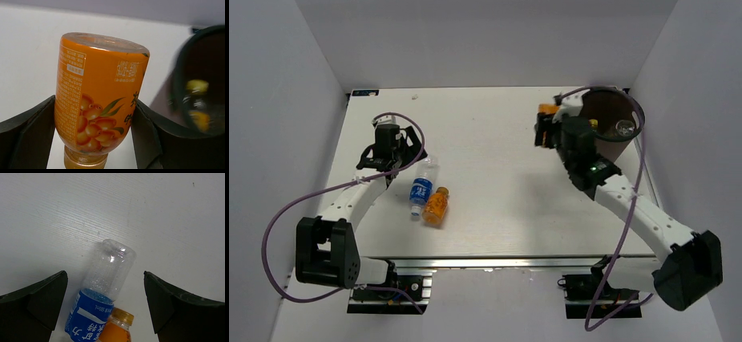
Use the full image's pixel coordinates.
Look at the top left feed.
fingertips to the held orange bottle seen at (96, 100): 5 centimetres
